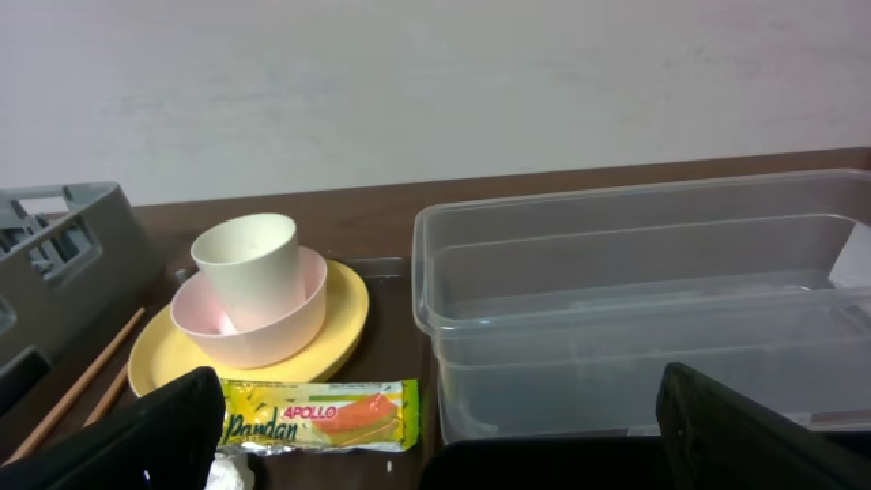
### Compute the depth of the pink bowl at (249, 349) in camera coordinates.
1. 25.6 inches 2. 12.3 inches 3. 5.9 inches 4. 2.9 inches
2

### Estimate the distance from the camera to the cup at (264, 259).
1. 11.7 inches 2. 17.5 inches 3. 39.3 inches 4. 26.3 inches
1

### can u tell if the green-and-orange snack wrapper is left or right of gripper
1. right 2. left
2

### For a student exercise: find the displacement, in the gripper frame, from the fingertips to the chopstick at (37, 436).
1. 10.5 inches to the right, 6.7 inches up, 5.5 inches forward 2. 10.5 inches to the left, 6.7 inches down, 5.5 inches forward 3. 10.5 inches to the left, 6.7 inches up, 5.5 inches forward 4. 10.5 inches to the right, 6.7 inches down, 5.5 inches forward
2

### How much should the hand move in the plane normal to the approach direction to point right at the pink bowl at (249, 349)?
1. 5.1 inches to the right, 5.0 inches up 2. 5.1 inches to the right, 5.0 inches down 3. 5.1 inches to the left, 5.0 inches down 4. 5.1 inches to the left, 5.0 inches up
3

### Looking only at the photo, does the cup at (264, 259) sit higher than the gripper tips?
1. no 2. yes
2

